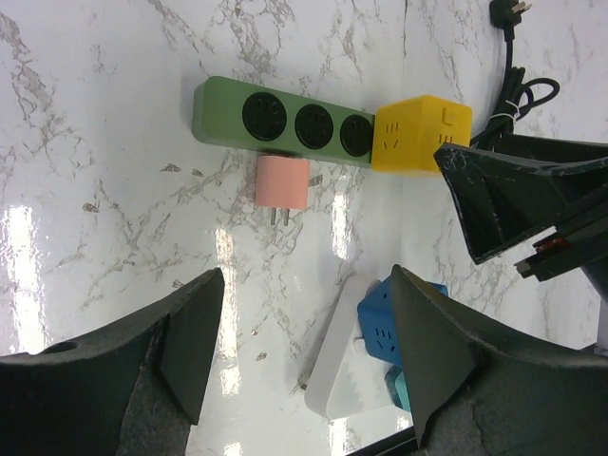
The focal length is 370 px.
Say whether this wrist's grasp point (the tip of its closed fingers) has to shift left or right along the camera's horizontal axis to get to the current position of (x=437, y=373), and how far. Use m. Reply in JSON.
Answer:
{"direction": "right", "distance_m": 0.034}

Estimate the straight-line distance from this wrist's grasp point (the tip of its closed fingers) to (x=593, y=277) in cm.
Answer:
15.7

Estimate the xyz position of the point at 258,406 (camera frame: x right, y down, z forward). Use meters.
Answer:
(-0.047, 0.165, 0.345)

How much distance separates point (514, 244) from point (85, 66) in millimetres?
294

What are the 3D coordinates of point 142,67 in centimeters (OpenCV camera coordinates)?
(-12.1, -11.7, 26.8)

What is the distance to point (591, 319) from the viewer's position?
67.7 cm

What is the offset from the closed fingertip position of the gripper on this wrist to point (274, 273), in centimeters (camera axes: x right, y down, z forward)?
(-3.0, 2.1, 19.0)

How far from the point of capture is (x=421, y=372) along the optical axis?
109 mm

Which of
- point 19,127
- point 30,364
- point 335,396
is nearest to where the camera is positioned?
point 30,364

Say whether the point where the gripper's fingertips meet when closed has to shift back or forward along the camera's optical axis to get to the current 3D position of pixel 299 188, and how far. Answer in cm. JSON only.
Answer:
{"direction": "forward", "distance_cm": 16.3}

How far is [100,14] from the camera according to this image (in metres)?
0.252

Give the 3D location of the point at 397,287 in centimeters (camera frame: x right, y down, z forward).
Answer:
(3.3, 2.2, 13.8)

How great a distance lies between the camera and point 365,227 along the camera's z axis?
38.7 cm

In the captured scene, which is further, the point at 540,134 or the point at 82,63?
the point at 540,134

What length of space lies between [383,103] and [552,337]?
50.6cm

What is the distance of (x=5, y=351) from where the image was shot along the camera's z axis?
24.4cm

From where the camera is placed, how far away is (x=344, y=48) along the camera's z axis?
35.3cm

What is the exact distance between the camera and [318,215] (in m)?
0.357

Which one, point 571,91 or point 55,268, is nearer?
point 55,268

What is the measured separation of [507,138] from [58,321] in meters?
0.349

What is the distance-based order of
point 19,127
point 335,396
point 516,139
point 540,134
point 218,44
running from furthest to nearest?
point 540,134 → point 335,396 → point 218,44 → point 516,139 → point 19,127

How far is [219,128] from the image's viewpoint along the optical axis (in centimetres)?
27.2

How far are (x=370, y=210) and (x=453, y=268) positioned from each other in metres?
0.155

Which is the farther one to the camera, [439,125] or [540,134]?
[540,134]

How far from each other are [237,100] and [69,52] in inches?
4.42

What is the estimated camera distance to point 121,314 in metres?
0.278

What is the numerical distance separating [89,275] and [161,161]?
0.098 meters
